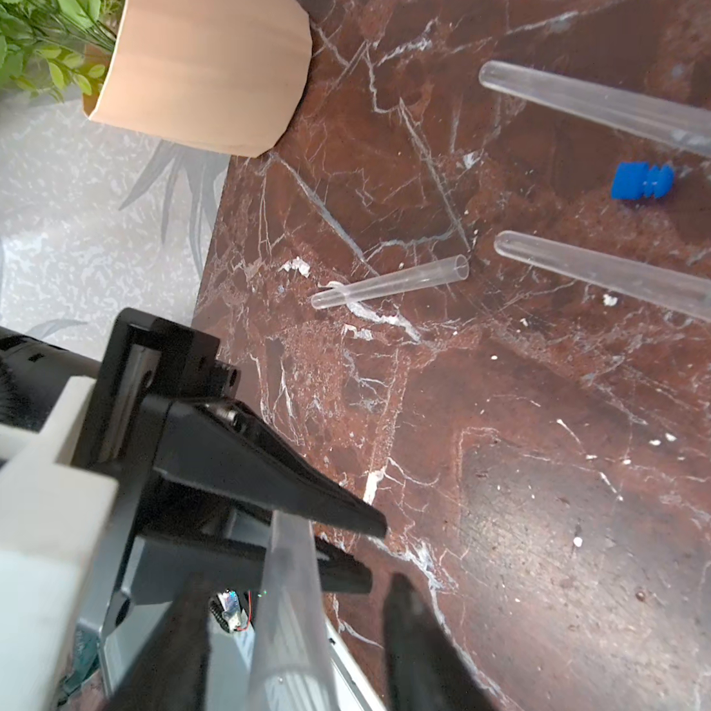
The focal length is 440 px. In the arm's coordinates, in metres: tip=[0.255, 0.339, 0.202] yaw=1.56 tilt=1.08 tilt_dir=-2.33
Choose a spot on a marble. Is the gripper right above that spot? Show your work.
Marble: pixel (648, 490)
Where the gripper would land: (295, 590)
Gap right in the image ≈ 0.011 m
Gap up in the image ≈ 0.008 m
Image right, in the arm's axes = (cos(yaw), sin(yaw)) = (cos(1.56), sin(1.56)) = (0.011, 1.000)
Image up, in the arm's axes = (-sin(yaw), cos(yaw)) = (-1.000, 0.011)
Move = gap right × image right + gap up × image up = 0.011 × (0.011, 1.000) + 0.008 × (-1.000, 0.011) = (-0.008, 0.011) m
Target = tip + move = (0.255, 0.339) + (-0.008, 0.011) = (0.247, 0.350) m
Length of the move = √((-0.008)² + 0.011²) = 0.014 m
Lined up (within 0.02 m)? 0.014 < 0.02, so yes
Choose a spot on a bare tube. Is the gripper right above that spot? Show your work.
Bare tube: pixel (708, 133)
Where the gripper would land: (295, 590)
Gap right in the image ≈ 0.049 m
Gap up in the image ≈ 0.153 m
Image right, in the arm's axes = (cos(yaw), sin(yaw)) = (cos(1.56), sin(1.56)) = (0.011, 1.000)
Image up, in the arm's axes = (-sin(yaw), cos(yaw)) = (-1.000, 0.011)
Move = gap right × image right + gap up × image up = 0.049 × (0.011, 1.000) + 0.153 × (-1.000, 0.011) = (-0.152, 0.051) m
Target = tip + move = (0.255, 0.339) + (-0.152, 0.051) = (0.103, 0.390) m
Length of the move = √((-0.152)² + 0.051²) = 0.160 m
Lined up (within 0.02 m)? 0.160 ≥ 0.02, so no
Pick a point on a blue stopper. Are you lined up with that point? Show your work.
Blue stopper: pixel (639, 182)
Where the gripper would land: (295, 590)
Gap right in the image ≈ 0.027 m
Gap up in the image ≈ 0.138 m
Image right, in the arm's axes = (cos(yaw), sin(yaw)) = (cos(1.56), sin(1.56)) = (0.011, 1.000)
Image up, in the arm's axes = (-sin(yaw), cos(yaw)) = (-1.000, 0.011)
Move = gap right × image right + gap up × image up = 0.027 × (0.011, 1.000) + 0.138 × (-1.000, 0.011) = (-0.138, 0.029) m
Target = tip + move = (0.255, 0.339) + (-0.138, 0.029) = (0.117, 0.368) m
Length of the move = √((-0.138)² + 0.029²) = 0.141 m
Lined up (within 0.02 m)? 0.141 ≥ 0.02, so no
